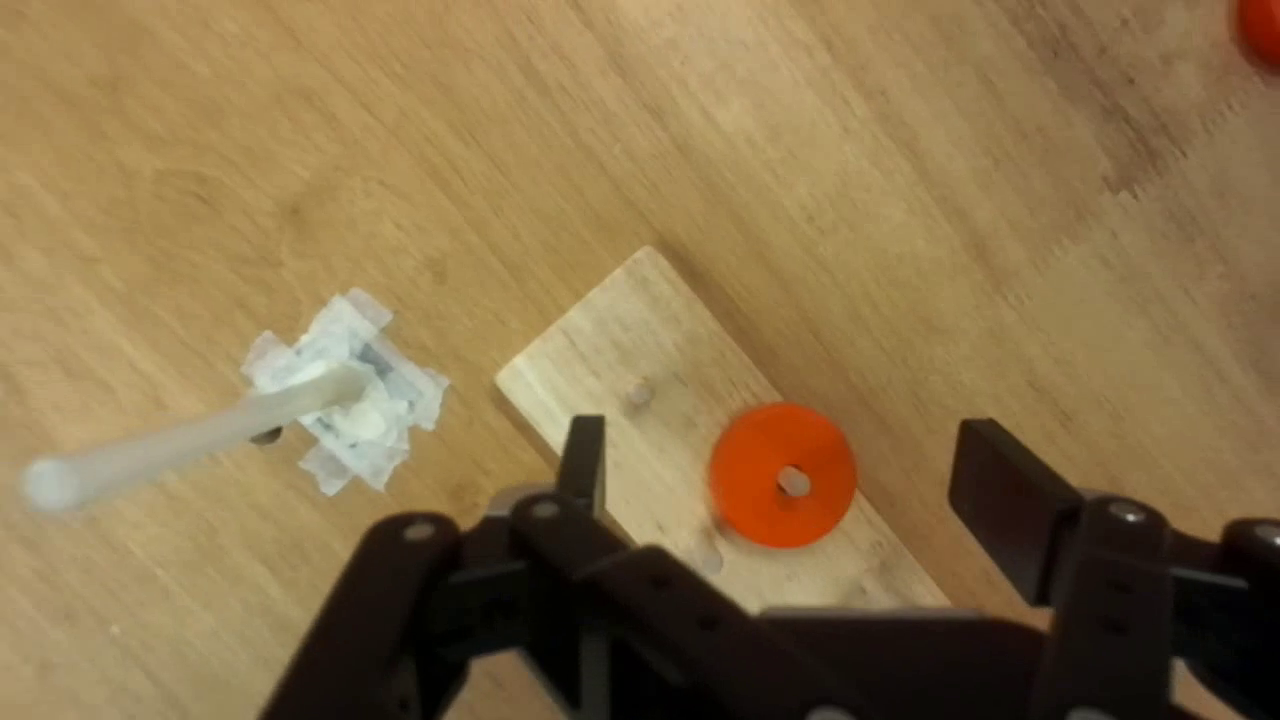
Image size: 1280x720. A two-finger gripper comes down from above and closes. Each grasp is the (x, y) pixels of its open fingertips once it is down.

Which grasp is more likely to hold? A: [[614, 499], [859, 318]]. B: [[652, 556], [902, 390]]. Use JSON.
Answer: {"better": "B", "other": "slips"}

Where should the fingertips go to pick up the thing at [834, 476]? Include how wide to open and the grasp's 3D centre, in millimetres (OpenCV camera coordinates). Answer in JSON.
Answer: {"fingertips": [[701, 560], [852, 387]], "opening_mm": 60, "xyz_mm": [35, 29, 193]}

